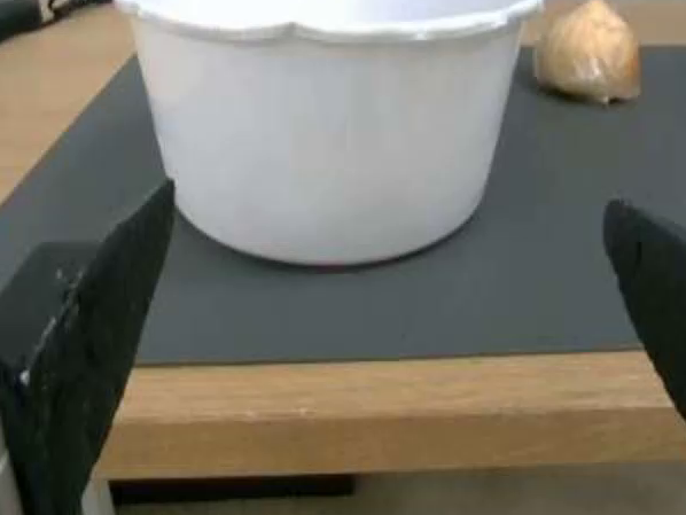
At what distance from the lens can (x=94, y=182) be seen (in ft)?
1.070

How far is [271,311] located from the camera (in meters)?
0.245

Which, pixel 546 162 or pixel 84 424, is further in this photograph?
pixel 546 162

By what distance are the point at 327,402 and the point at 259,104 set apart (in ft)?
0.300

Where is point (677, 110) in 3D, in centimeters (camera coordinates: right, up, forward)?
(26.2, 8.6, 42.9)

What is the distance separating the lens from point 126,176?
0.335m

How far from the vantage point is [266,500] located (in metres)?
1.116

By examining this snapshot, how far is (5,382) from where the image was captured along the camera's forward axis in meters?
0.075

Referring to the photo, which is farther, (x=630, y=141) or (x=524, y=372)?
(x=630, y=141)

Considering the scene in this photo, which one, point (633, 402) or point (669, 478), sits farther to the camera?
point (669, 478)

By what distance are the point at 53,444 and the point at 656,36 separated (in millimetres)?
693

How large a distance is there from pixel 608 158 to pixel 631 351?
0.163 meters

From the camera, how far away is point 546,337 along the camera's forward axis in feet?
0.769

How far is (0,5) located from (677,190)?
64.3 cm

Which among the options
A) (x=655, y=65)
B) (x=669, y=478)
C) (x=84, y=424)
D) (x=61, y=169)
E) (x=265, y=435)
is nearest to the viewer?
(x=84, y=424)

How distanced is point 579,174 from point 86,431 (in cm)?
32.2

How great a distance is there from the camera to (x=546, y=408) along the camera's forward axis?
0.212m

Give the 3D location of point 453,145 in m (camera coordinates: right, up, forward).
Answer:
(0.050, 0.039, 0.252)

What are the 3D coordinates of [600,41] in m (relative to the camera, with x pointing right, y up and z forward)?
(0.197, 0.124, 0.419)

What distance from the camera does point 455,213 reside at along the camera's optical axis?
281 mm

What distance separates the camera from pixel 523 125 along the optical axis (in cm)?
40.4

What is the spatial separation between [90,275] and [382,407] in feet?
0.448

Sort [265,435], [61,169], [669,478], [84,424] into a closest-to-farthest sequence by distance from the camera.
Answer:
[84,424], [265,435], [61,169], [669,478]
